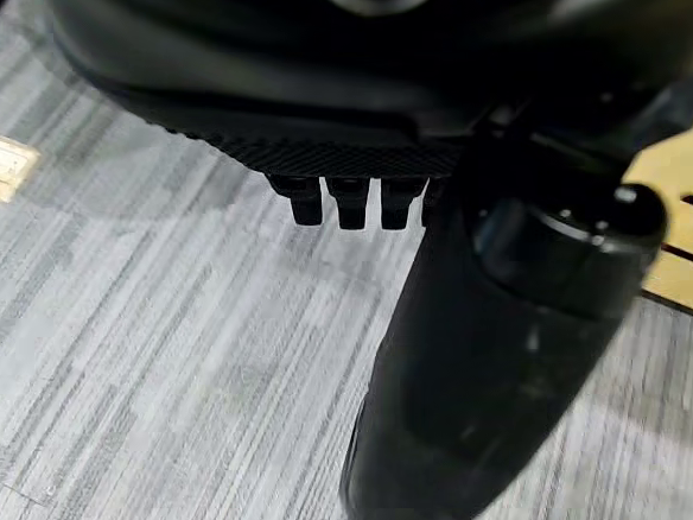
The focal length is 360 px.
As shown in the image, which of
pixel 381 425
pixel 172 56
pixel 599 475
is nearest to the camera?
pixel 172 56

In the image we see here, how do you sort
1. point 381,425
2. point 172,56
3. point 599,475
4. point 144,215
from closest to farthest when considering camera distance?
1. point 172,56
2. point 381,425
3. point 599,475
4. point 144,215

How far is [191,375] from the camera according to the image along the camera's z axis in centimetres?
61.3

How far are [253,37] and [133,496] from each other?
0.684m

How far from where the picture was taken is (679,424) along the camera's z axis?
1.928ft

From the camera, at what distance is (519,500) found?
53.3 cm

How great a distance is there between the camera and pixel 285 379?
0.612 metres

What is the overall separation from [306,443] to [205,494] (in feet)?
0.517

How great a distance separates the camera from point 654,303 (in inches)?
25.83

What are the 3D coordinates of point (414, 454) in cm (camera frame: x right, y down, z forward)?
(1.2, 3.5, 6.2)

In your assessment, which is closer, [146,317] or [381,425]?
[381,425]

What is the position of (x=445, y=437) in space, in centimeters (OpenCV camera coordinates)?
(1.7, 3.0, 5.8)

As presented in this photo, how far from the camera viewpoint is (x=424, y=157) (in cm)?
6.3

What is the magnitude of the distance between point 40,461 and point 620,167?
77.0cm

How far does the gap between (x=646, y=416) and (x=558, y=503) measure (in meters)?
0.235

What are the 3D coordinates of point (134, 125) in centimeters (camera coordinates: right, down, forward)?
(-47.0, -29.9, 86.3)

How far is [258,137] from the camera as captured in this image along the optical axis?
61 millimetres

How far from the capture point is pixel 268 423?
58.1 cm

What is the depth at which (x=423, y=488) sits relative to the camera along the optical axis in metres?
0.064

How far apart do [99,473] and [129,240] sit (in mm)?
395

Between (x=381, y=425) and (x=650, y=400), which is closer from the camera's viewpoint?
(x=381, y=425)

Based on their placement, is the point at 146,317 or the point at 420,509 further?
the point at 146,317

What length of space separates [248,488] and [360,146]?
0.616m
